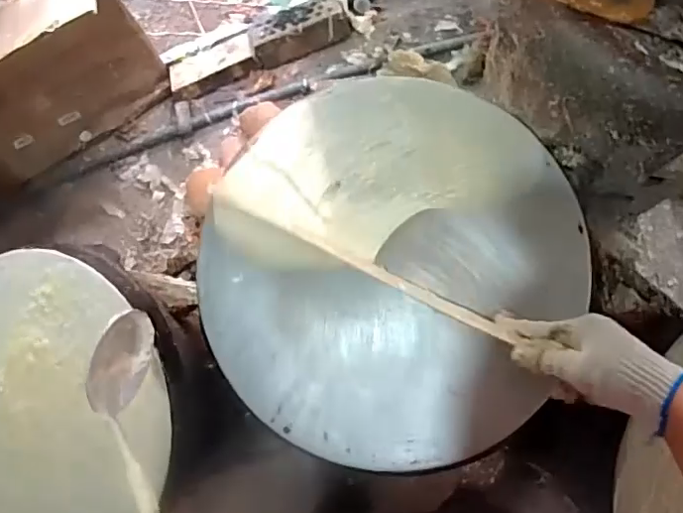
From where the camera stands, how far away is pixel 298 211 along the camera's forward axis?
0.586 meters

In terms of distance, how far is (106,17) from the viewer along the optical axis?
1338mm

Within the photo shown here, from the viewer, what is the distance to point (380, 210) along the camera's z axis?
0.583m

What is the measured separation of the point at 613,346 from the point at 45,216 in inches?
57.93

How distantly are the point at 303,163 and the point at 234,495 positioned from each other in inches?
38.39

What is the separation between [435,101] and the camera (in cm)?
60.4

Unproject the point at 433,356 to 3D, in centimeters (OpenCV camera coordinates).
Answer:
(8.8, 9.3, 56.8)

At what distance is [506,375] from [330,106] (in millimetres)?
323

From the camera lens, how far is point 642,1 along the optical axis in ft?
1.576

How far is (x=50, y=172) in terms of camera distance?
4.930 ft

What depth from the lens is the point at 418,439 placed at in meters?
0.563

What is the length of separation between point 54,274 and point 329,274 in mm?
315

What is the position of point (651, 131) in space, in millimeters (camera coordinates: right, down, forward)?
(380, -165, 676)

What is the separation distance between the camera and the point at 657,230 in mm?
1331

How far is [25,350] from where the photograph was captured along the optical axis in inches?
24.67

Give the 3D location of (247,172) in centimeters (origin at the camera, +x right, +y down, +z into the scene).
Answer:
(-9.4, -8.7, 61.7)
